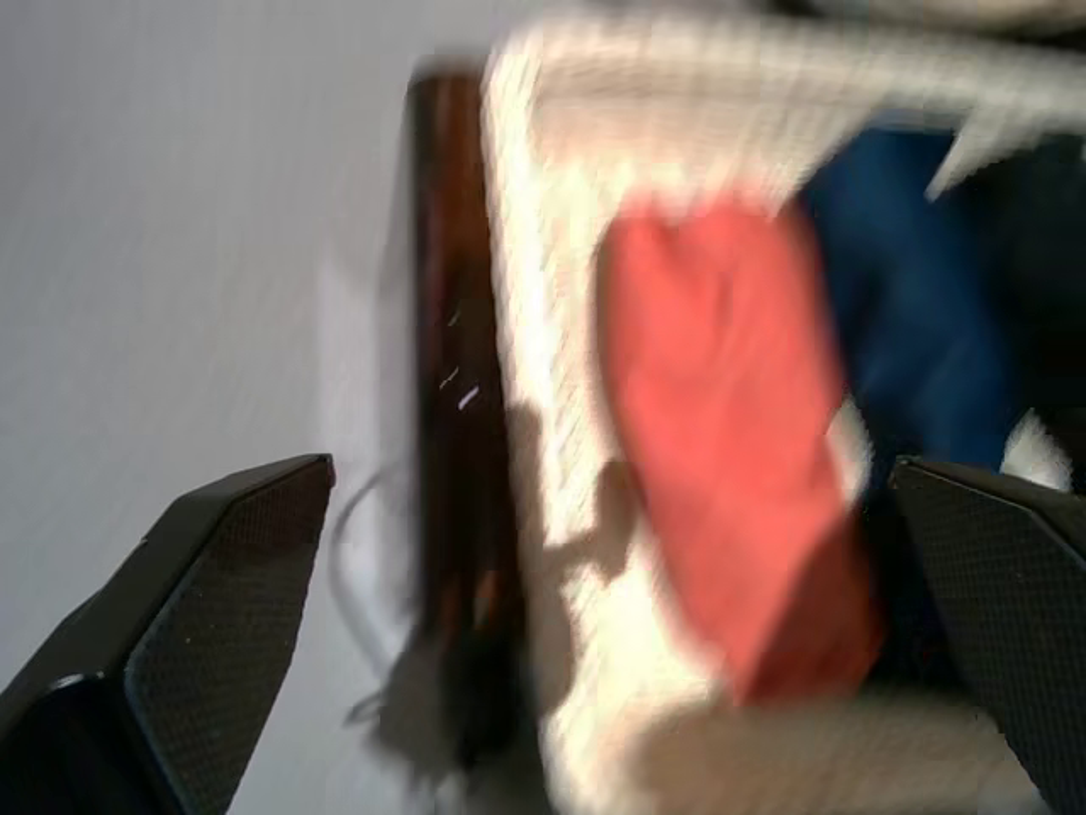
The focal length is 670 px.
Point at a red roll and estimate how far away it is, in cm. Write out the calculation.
Pixel: (732, 442)
Edge pixels: (697, 207), (773, 700)
Apparent size = √((773 - 697)² + (700 - 207)²) = 499 px
Actual size ≈ 22.5 cm
Depth = focal length · actual size / apparent size = 670 · 22.5 / 499 = 30.2 cm
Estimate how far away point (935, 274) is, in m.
0.32
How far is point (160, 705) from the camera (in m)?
0.07
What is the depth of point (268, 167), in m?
0.37
